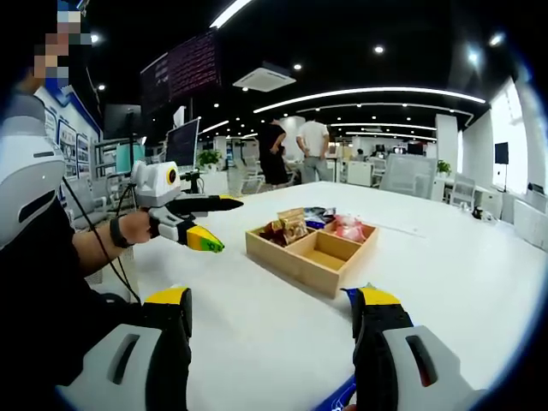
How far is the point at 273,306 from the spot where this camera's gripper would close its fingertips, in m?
0.12

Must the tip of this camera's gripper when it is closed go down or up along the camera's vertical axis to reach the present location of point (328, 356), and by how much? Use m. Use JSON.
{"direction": "down", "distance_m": 0.104}

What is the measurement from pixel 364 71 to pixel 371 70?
0.15m

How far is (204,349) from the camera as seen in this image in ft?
0.48

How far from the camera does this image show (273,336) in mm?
173

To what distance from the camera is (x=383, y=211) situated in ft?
1.95

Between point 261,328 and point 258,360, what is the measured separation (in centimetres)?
4.8

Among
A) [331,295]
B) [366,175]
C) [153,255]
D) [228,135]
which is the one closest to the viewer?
[331,295]

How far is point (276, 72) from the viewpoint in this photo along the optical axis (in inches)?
99.12

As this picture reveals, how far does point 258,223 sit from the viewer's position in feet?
1.73

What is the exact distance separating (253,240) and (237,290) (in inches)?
4.39

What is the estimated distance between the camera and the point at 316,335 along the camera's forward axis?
171 millimetres

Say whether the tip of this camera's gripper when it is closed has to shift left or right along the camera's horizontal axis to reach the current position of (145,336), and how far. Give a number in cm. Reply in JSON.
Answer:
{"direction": "left", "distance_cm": 6.6}

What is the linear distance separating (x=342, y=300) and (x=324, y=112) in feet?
20.26

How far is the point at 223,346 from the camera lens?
0.16m

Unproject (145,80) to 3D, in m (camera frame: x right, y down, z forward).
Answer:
(-0.762, -0.768, 0.669)

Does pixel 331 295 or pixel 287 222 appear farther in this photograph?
pixel 287 222

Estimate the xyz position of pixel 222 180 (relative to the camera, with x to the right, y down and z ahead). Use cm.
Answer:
(-62.4, -35.1, 214.7)

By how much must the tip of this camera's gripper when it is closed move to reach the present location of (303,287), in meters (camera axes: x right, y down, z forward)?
(0.037, 0.067, 0.132)

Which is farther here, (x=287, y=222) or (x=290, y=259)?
(x=287, y=222)

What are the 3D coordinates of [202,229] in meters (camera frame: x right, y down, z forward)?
(-0.091, 0.027, 0.219)

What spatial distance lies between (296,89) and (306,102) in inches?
36.98

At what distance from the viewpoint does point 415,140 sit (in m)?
4.60

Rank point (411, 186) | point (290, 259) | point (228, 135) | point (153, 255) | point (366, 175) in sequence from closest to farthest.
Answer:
point (290, 259)
point (153, 255)
point (411, 186)
point (366, 175)
point (228, 135)

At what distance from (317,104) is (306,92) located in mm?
1020

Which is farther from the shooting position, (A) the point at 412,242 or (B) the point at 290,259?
(A) the point at 412,242

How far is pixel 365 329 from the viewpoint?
0.06 m
